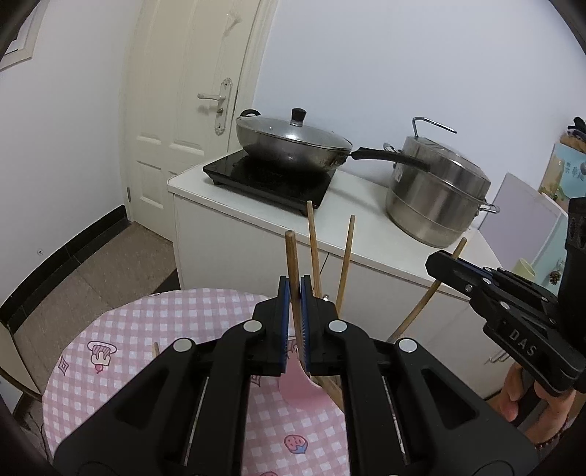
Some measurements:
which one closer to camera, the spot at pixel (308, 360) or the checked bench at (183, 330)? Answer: spot at pixel (308, 360)
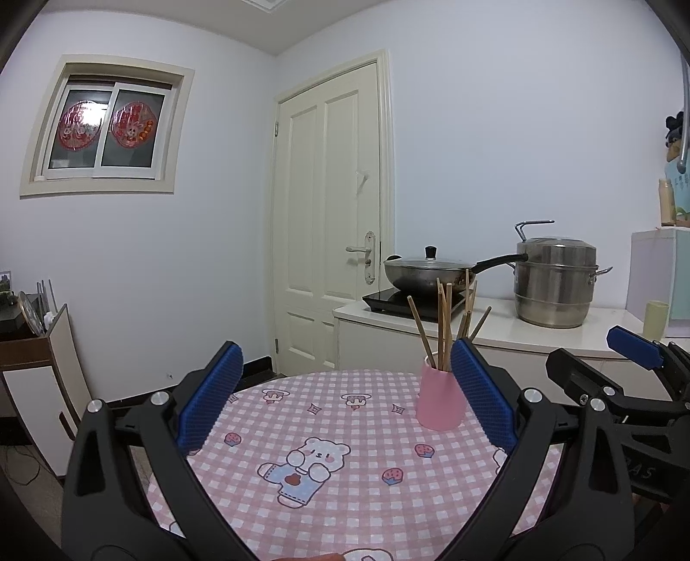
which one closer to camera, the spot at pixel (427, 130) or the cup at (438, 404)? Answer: cup at (438, 404)
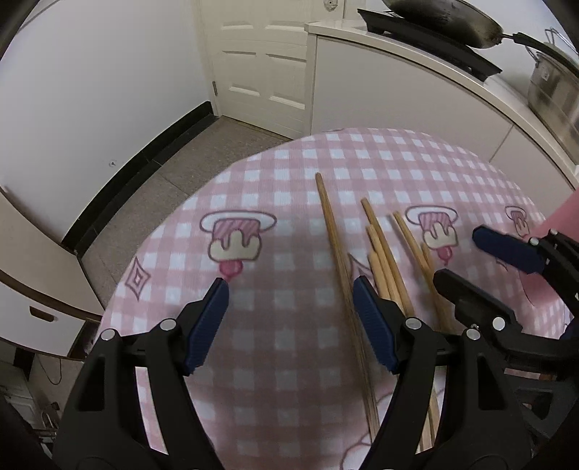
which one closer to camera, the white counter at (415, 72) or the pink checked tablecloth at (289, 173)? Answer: pink checked tablecloth
